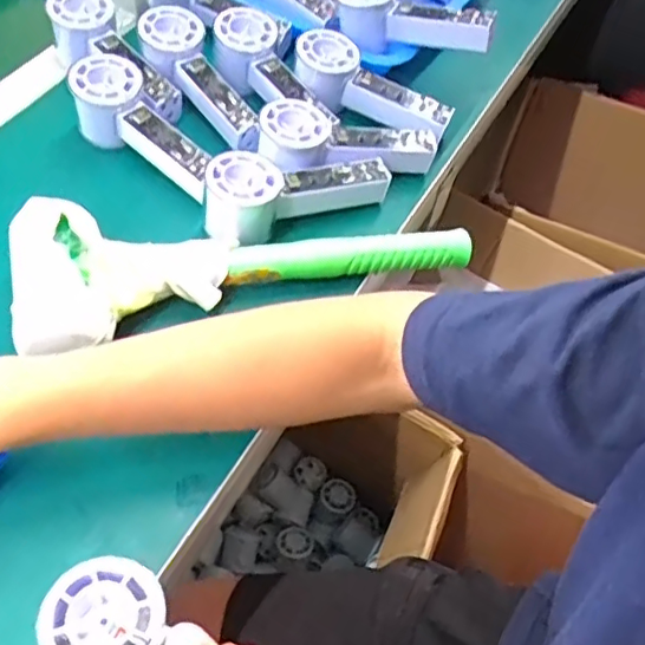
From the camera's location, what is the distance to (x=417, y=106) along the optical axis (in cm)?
61.2

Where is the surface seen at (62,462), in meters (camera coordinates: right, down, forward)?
(-0.158, 0.085, 0.411)

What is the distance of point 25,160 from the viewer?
0.589 meters

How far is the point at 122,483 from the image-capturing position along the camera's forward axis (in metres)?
0.419

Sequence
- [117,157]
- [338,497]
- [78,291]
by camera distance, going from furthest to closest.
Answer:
[338,497] > [117,157] > [78,291]

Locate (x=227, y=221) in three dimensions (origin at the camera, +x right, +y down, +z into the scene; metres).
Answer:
(-0.072, -0.076, 0.512)

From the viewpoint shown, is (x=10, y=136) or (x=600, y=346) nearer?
(x=600, y=346)

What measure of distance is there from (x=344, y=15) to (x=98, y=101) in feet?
0.865

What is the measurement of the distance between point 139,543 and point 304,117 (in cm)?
34.8

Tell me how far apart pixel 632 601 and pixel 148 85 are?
0.530 m

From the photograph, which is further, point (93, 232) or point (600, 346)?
point (93, 232)

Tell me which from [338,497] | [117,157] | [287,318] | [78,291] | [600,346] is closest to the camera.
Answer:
[600,346]

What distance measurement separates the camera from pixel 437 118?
612mm

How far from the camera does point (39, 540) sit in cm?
39.8

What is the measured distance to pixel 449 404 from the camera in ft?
1.122

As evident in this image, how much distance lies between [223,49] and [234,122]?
9.0 cm

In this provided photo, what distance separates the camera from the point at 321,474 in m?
1.108

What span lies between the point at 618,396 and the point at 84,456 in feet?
1.001

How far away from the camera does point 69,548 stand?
1.319 feet

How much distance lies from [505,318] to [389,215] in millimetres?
289

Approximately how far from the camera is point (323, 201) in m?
0.542

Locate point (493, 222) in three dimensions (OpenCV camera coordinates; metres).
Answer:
(0.268, -0.157, 1.062)

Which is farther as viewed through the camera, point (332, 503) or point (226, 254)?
point (332, 503)
